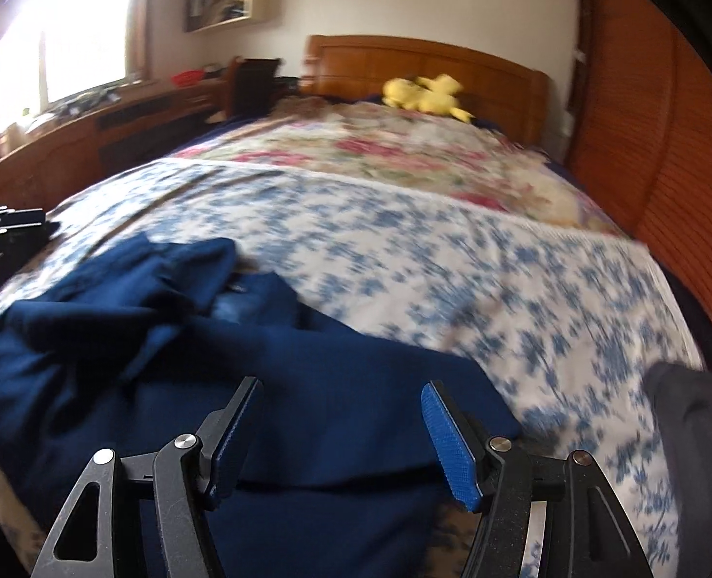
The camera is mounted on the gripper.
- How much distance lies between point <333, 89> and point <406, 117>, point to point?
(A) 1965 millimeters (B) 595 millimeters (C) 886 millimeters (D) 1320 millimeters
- B
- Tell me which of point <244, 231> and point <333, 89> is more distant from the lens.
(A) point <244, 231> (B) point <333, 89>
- B
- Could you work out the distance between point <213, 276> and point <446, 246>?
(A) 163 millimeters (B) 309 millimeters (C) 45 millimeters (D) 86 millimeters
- B
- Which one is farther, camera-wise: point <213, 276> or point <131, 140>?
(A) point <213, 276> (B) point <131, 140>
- B
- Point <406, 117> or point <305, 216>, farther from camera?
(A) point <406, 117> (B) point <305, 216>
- A
